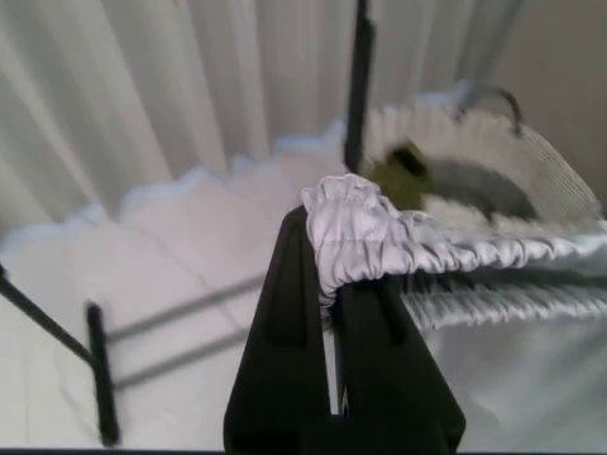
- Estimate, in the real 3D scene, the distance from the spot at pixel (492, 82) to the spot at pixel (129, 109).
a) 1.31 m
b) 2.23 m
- a) 1.31 m
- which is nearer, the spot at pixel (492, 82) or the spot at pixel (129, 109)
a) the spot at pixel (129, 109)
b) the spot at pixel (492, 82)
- a) the spot at pixel (129, 109)
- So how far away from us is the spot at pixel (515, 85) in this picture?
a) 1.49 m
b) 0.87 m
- a) 1.49 m
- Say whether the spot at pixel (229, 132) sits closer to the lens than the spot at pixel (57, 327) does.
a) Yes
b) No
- b) No
